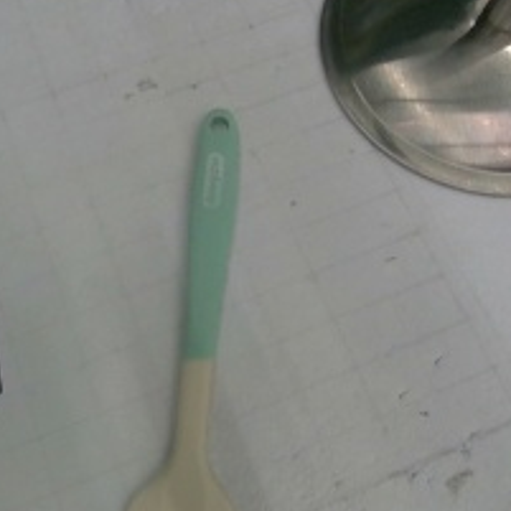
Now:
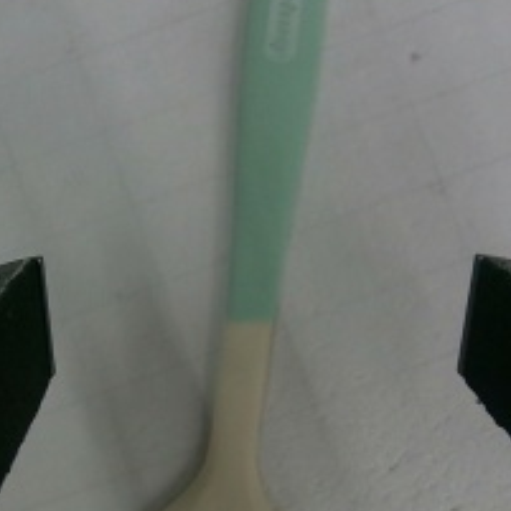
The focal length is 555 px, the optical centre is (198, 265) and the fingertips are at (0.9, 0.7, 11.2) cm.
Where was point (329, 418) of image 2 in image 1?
[251, 424]
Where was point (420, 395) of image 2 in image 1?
[308, 407]
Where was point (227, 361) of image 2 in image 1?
[185, 385]
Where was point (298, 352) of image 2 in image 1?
[229, 382]
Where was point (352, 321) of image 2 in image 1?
[263, 360]
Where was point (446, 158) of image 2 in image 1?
[315, 260]
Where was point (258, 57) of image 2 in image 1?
[199, 206]
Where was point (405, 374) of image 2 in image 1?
[298, 394]
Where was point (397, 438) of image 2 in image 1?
[296, 436]
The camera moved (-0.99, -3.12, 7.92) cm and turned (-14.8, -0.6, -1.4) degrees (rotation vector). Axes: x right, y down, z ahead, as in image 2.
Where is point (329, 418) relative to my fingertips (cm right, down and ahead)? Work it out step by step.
In image 1: (251, 424)
Lens distortion: small
Without the rotation = (251, 424) rotated by (14.8, 0.6, 1.4) degrees = (253, 278)
Shift in y = 278 - 418 = -140 px
Pixels from centre = 278 - 265 = 13 px
Depth = (focal length * move down - pixels from centre * move ahead) / shift = (555 * (-3.12) - 13 * 7.92) / (-140) = (-1731.6 - 102.96) / (-140) = -1834.56 / (-140) = 13.1 cm
Right of the camera = (x - centre x) * depth / focal length = (329 - 198) * 13.1 / 555 = 3.1 cm
Down from the camera = (y - centre y) * depth / focal length = (418 - 265) * 13.1 / 555 = 3.6 cm
Offset = (right, down, depth) - fingertips = (3.1, 3.6, 13.1) - (0.9, 0.7, 11.2) = (2.2, 2.9, 1.9) cm
Would the fingertips close on that exact spot? no
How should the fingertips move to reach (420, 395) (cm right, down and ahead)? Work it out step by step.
In image 1: (308, 407)
Lens distortion: small
Without the rotation = (308, 407) rotated by (14.8, 0.6, 1.4) degrees = (309, 263)
Shift in y = 263 - 395 = -132 px
Pixels from centre = 263 - 265 = -2 px
Depth = (focal length * move down - pixels from centre * move ahead) / shift = (555 * (-3.12) - (-2) * 7.92) / (-132) = (-1731.6 - (-15.84)) / (-132) = -1715.76 / (-132) = 13.0 cm
Right of the camera = (x - centre x) * depth / focal length = (420 - 198) * 13.0 / 555 = 5.2 cm
Down from the camera = (y - centre y) * depth / focal length = (395 - 265) * 13.0 / 555 = 3.0 cm
Offset = (right, down, depth) - fingertips = (5.2, 3.0, 13.0) - (0.9, 0.7, 11.2) = (4.3, 2.3, 1.8) cm
Would the fingertips close on that exact spot? no
